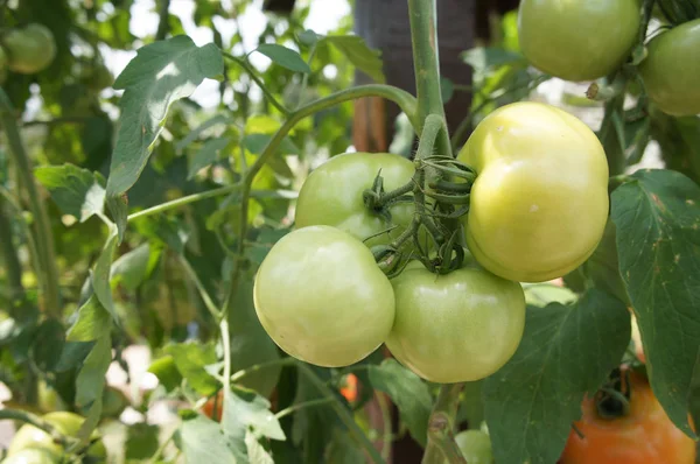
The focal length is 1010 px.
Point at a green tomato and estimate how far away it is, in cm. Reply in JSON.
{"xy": [534, 191], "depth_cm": 37.7}
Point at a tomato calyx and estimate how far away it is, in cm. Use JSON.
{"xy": [614, 395], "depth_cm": 57.2}
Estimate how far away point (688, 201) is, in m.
0.470
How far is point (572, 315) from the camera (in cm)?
51.8
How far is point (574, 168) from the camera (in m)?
0.381
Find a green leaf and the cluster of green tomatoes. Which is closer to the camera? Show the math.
Green leaf: pixel (155, 99), depth ≈ 44.7 cm
Cluster of green tomatoes: pixel (422, 302), depth ≈ 40.0 cm
Compare the depths: 40.0 < 44.7
Closer: cluster of green tomatoes
